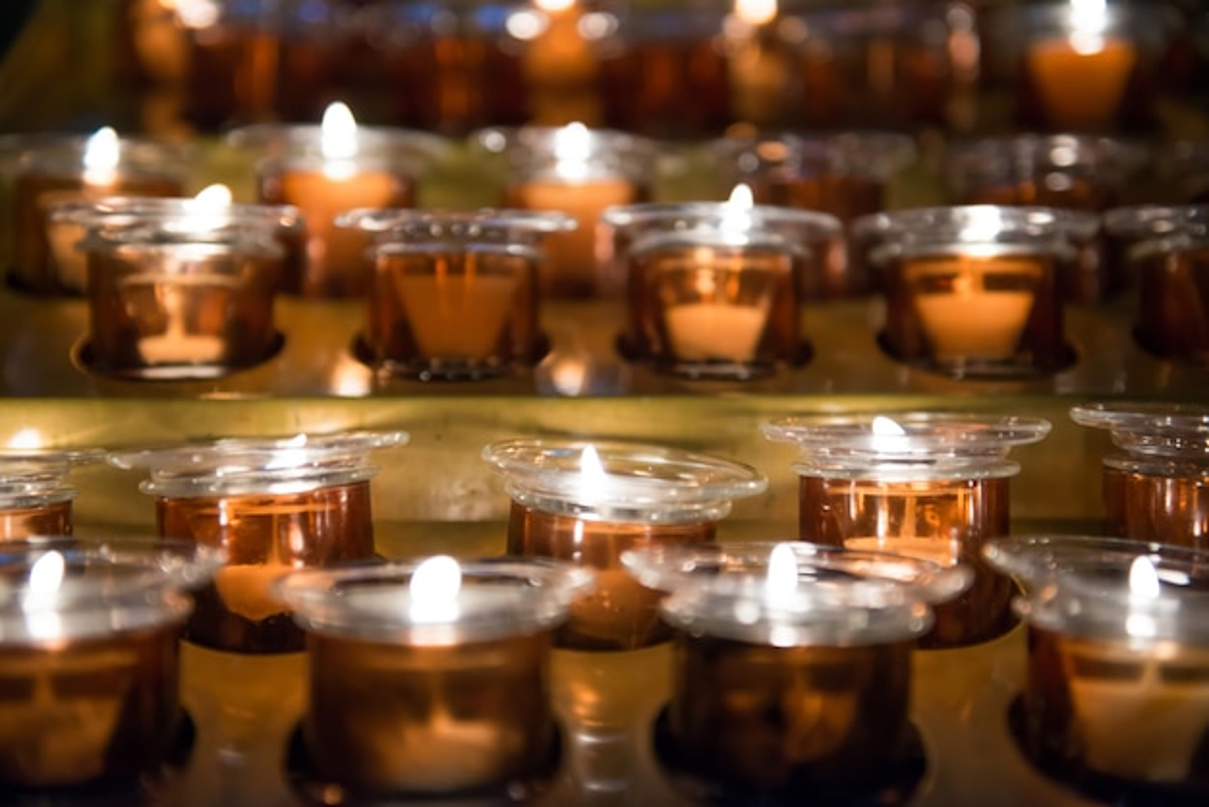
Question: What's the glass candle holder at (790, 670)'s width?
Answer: 2.7 inches

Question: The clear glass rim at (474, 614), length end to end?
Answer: 2.6 inches

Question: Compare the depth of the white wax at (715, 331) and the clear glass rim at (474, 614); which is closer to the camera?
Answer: the clear glass rim

